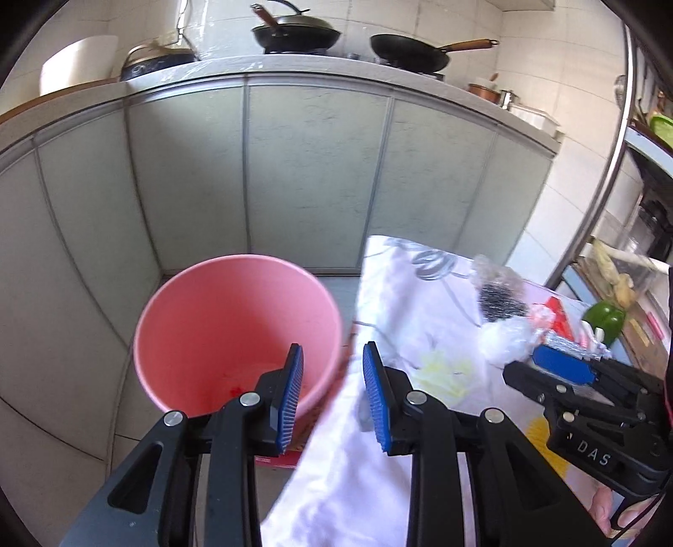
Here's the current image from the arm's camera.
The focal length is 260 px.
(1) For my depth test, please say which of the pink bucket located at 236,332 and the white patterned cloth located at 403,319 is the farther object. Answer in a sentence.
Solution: The pink bucket lies farther out.
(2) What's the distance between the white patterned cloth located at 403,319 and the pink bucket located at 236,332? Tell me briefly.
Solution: approx 10.0 in
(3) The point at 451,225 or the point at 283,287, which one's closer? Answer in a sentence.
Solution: The point at 283,287 is closer to the camera.
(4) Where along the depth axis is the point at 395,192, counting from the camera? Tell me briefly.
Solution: Maybe 31.1 in.
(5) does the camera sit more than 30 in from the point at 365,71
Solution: no
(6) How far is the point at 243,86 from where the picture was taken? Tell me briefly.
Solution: Somewhere near 19.6 in.
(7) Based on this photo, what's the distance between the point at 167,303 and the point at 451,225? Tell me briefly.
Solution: approx 37.3 in
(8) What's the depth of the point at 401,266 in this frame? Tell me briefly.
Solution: Approximately 13.8 in.
